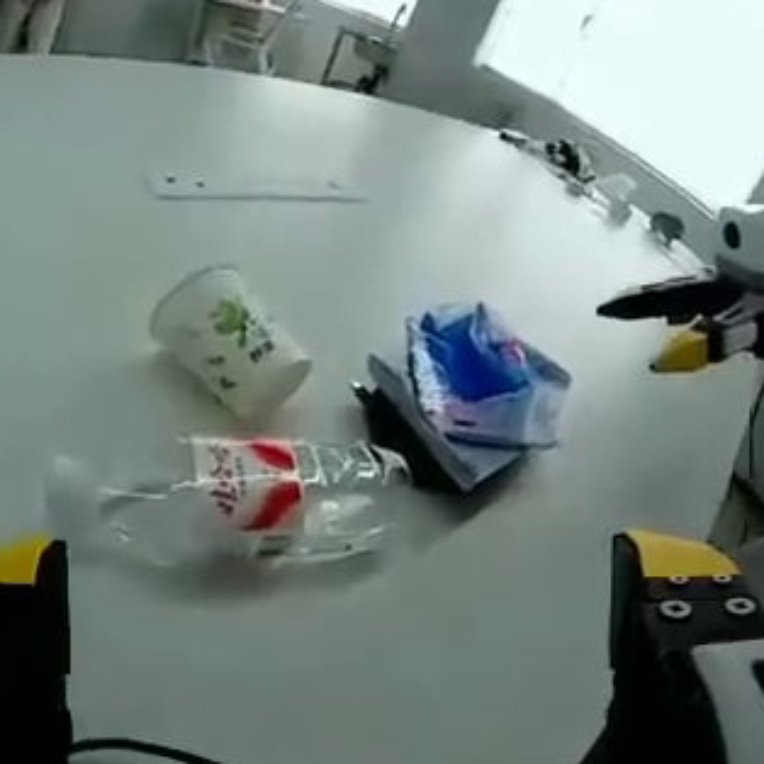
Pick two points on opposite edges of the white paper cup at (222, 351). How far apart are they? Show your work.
True size: about 5.9 cm
Edge pixels: (195, 379), (266, 309)
Size in pixels = sqrt((266 - 195)^2 + (379 - 309)^2) = 100 px
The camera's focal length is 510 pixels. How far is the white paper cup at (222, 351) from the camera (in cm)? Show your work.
Distance from the camera = focal length * true size / size in pixels = 510 * 5.9 / 100 = 30.1 cm
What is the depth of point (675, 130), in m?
1.968
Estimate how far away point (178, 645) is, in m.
0.187
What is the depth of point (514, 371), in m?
0.333
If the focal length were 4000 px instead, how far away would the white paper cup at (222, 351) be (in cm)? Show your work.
Distance from the camera = focal length * true size / size in pixels = 4000 * 5.9 / 100 = 236.0 cm
